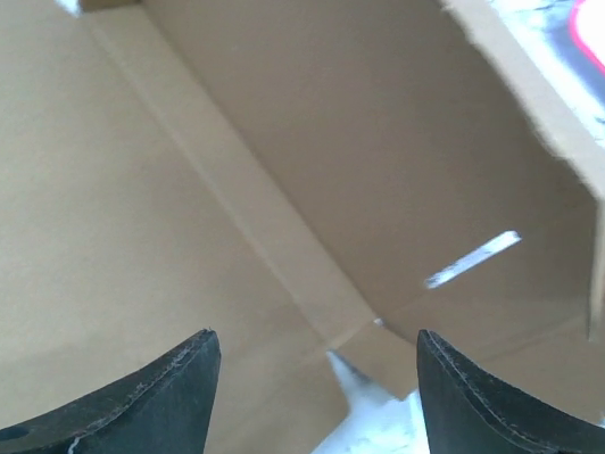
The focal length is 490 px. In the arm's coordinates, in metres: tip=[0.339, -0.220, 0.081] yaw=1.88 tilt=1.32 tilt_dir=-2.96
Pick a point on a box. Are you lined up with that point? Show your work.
Box: at (309, 176)
Spot straight below the gripper: (248, 384)
Offset right in the image ≈ 0.014 m
Offset up in the image ≈ 0.090 m
Image right, in the arm's axes = (cos(yaw), sin(yaw)) = (cos(1.88), sin(1.88)) = (-0.304, 0.953)
Image up, in the arm's axes = (-sin(yaw), cos(yaw)) = (-0.953, -0.304)
Move = offset right × image right + offset up × image up = 0.014 × (-0.304, 0.953) + 0.090 × (-0.953, -0.304) = (-0.090, -0.014) m
New position = tip + move = (0.339, -0.220) + (-0.090, -0.014) = (0.249, -0.234) m
Distance to move = √((-0.090)² + (-0.014)²) = 0.091 m
Lined up (within 0.02 m)? 0.091 ≥ 0.02, so no
